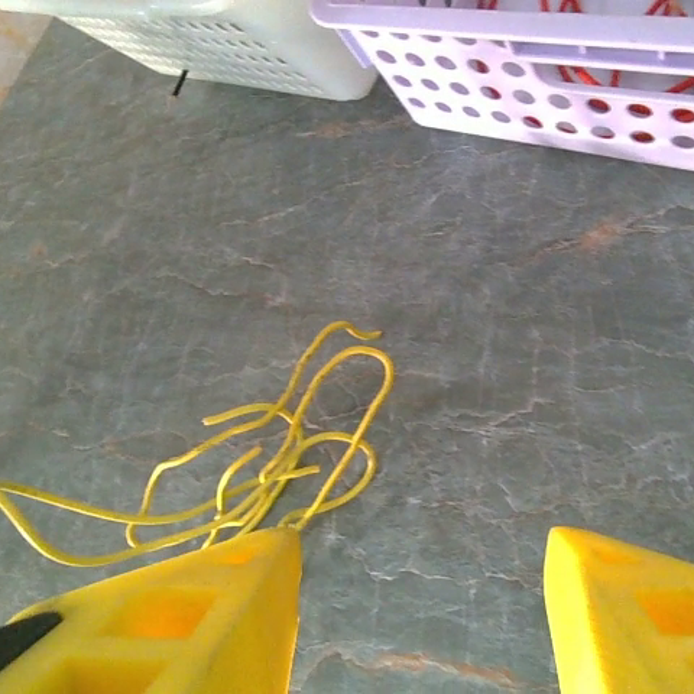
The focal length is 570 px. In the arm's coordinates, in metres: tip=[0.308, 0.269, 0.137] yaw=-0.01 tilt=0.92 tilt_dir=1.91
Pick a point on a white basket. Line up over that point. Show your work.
White basket: at (469, 71)
Spot straight below the gripper: (567, 564)
Gap right in the picture ≈ -0.008 m
Gap up in the picture ≈ 0.175 m
Picture right, in the arm's axes = (cos(yaw), sin(yaw)) = (cos(-0.01), sin(-0.01)) = (1.000, -0.010)
Picture up, in the arm's axes = (-sin(yaw), cos(yaw)) = (0.010, 1.000)
Move = gap right × picture right + gap up × picture up = -0.008 × (1.000, -0.010) + 0.175 × (0.010, 1.000) = (-0.006, 0.175) m
Goal = tip + move = (0.308, 0.269) + (-0.006, 0.175) = (0.302, 0.444) m
Length of the move = √((-0.006)² + 0.175²) = 0.175 m
Lined up to begin with (within 0.02 m)? 0.175 ≥ 0.02, so no
